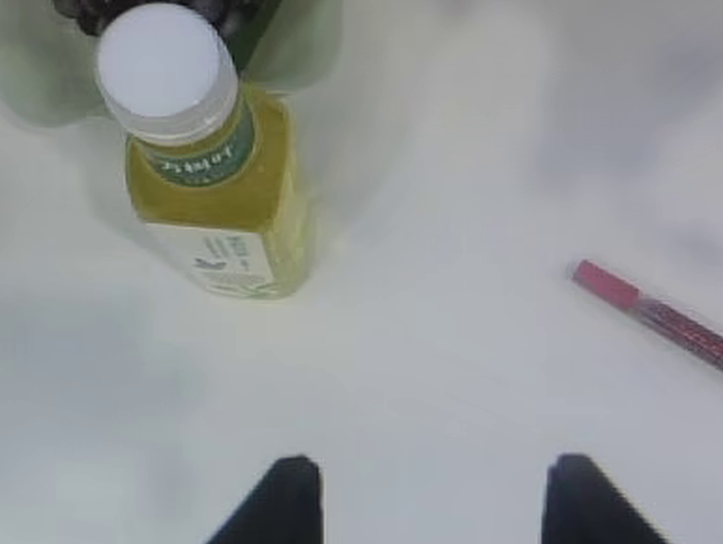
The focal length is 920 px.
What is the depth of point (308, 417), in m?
0.460
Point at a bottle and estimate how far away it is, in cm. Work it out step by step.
Location: (210, 162)
Endpoints: (126, 176), (291, 129)
Size in the image = sqrt((291 - 126)^2 + (176 - 129)^2) = 172 px
Actual size ≈ 6.4 cm
Distance = focal length * actual size / size in the image = 920 * 6.4 / 172 = 34.2 cm
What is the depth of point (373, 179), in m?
0.491
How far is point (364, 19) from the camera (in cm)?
51.3
